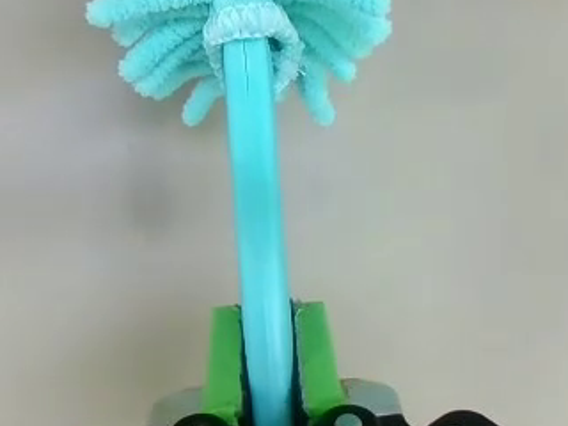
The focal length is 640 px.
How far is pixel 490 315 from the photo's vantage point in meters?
0.283

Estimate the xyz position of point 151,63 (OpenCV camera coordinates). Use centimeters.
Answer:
(-2.9, -3.2, 13.5)

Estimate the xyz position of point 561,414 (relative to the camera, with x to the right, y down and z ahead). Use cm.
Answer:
(14.0, 10.3, 29.4)

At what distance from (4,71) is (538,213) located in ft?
0.802

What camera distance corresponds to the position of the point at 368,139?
269mm

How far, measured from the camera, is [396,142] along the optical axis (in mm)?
272

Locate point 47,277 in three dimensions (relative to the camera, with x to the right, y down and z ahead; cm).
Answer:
(-9.4, 2.7, 24.3)

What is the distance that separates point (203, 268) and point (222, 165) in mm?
42

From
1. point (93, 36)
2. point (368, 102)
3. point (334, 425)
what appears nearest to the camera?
point (334, 425)

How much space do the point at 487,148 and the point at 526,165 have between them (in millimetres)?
23

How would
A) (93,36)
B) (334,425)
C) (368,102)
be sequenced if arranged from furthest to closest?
(368,102) > (93,36) > (334,425)

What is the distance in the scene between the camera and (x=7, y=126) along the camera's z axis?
0.239 meters

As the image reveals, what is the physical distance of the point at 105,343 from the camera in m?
0.249

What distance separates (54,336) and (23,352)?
0.58 inches

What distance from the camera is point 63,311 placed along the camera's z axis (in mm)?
245

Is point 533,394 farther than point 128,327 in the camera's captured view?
Yes

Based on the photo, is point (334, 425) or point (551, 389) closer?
point (334, 425)

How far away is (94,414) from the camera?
0.815ft

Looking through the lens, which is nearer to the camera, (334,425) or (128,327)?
(334,425)

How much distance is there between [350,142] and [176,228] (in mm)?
80

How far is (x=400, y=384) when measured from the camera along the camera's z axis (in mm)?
275

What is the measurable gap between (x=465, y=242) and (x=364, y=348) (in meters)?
0.065

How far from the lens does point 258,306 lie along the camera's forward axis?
12.3cm
